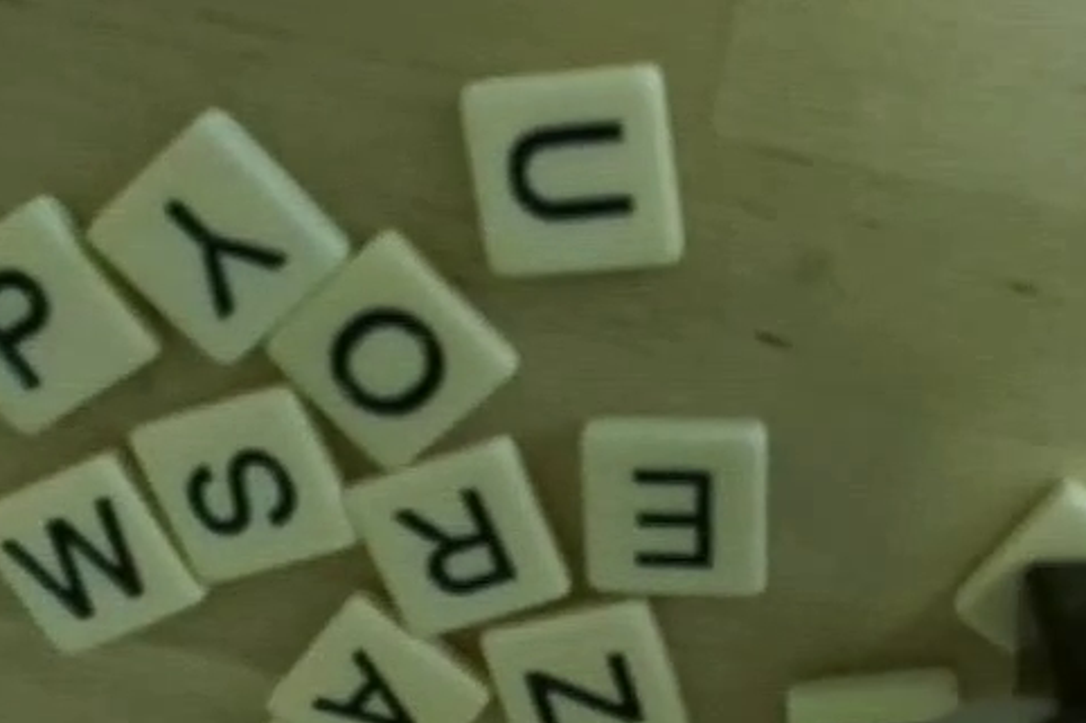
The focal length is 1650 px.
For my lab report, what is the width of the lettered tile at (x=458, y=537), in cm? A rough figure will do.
Edge to edge, the lettered tile at (x=458, y=537) spans 2 centimetres.

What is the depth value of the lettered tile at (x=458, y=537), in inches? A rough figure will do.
Looking through the camera, the lettered tile at (x=458, y=537) is about 7 inches away.

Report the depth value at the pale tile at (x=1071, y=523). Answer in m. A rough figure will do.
In this image, the depth of the pale tile at (x=1071, y=523) is roughly 0.17 metres.

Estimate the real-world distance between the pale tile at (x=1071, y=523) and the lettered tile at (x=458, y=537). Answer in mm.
As the crow flies, the pale tile at (x=1071, y=523) to the lettered tile at (x=458, y=537) is 63 millimetres.

